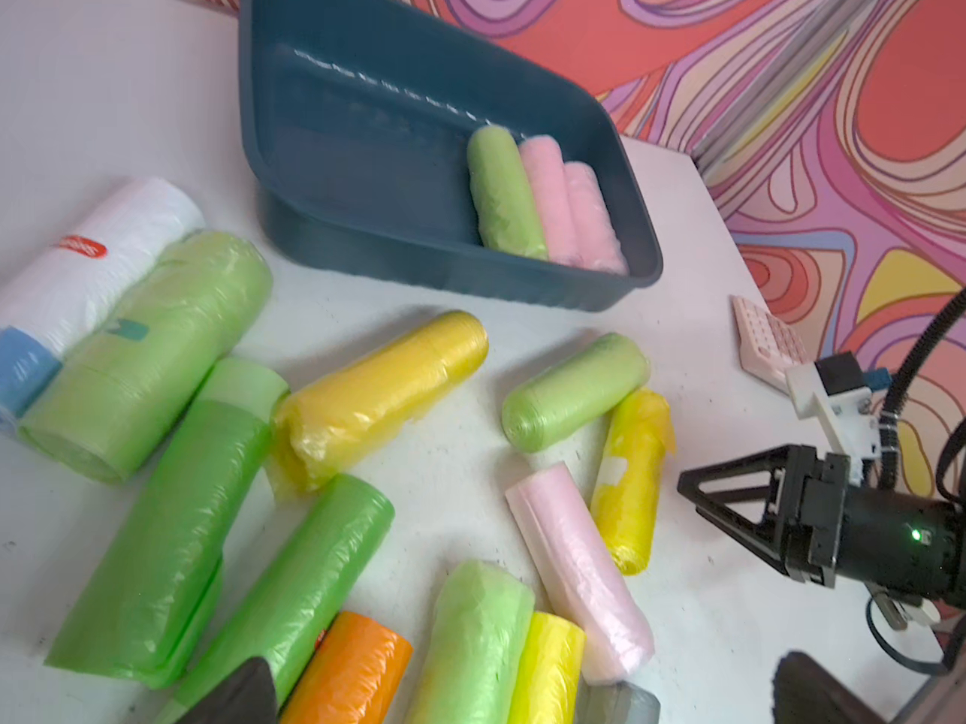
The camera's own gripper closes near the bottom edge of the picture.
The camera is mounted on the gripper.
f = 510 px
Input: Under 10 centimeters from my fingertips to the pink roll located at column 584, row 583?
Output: no
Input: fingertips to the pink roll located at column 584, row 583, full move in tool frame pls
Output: 4.2 centimeters to the right, 15.5 centimeters down, 17.7 centimeters forward
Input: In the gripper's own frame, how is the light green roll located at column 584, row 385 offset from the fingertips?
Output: 5.1 centimeters to the right, 8.1 centimeters down, 29.7 centimeters forward
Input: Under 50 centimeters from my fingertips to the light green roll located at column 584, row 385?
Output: yes
